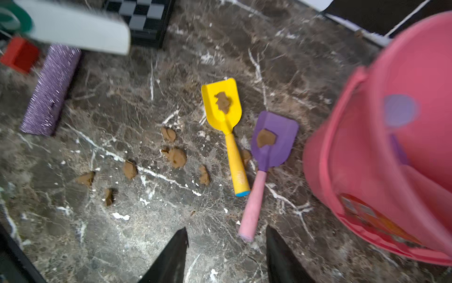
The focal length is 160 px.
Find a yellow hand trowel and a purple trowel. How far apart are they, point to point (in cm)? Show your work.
Yellow hand trowel: pixel (222, 121), depth ≈ 30.0 cm
Purple trowel: pixel (270, 155), depth ≈ 28.2 cm
Offset across the image ≈ 10.5 cm
Depth offset = 30.0 − 28.2 = 1.8 cm
Straight-line distance = √(offset across the image² + depth offset²) = √(10.5² + 1.8²) = 10.7 cm
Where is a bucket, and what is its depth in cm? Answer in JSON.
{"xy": [377, 154], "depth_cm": 11.9}
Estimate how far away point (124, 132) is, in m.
0.307
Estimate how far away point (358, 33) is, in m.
0.365
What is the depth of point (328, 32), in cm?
35.2
